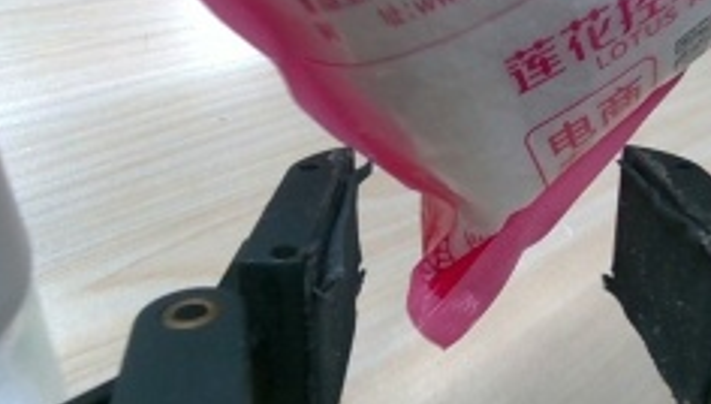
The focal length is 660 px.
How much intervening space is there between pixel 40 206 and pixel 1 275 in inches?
5.40

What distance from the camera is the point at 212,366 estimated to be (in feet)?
0.21

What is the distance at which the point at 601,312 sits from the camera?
201 mm

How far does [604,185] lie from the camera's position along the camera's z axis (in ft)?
0.85

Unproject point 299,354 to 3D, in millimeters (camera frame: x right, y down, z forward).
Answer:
(-6, 17, 78)

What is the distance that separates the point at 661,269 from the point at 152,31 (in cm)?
30.7

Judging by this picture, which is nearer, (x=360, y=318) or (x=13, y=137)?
(x=360, y=318)

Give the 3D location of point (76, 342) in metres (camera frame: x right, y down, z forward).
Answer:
(-0.071, 0.036, 0.182)

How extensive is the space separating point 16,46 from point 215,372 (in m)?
0.30

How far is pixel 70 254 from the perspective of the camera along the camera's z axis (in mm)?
208

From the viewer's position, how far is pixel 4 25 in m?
0.33

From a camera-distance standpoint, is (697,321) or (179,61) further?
(179,61)

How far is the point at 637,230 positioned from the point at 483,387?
91mm

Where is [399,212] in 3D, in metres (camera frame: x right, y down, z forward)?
(0.016, 0.004, 0.234)

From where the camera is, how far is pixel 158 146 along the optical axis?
25.8cm

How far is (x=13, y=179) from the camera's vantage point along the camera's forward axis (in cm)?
23.6

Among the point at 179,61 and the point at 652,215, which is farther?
the point at 179,61

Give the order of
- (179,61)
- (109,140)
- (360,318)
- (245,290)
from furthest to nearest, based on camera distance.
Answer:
1. (179,61)
2. (109,140)
3. (360,318)
4. (245,290)

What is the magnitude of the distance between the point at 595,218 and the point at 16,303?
0.20 m

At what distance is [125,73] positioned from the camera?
0.988ft

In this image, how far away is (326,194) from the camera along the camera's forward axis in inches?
3.67

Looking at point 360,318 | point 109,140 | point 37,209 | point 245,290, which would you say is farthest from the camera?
point 109,140

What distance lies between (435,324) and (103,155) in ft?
0.56
